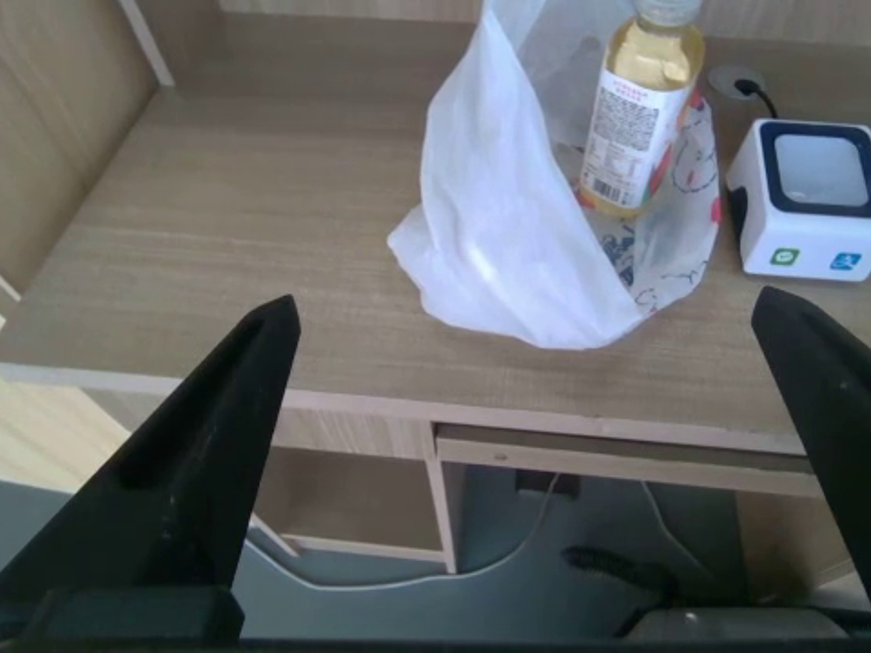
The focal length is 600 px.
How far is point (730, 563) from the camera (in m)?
1.03
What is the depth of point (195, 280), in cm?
46.1
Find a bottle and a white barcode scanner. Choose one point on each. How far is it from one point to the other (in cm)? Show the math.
Bottle: pixel (655, 53), depth ≈ 38.8 cm
White barcode scanner: pixel (804, 178), depth ≈ 44.7 cm
Offset across the image ≈ 14.6 cm
Depth offset = 44.7 - 38.8 = 5.9 cm
Distance = sqrt(offset across the image^2 + depth offset^2) = sqrt(14.6^2 + 5.9^2) = 15.7 cm
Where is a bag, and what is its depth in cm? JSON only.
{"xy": [534, 271], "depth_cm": 37.7}
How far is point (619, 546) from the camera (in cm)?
104.7
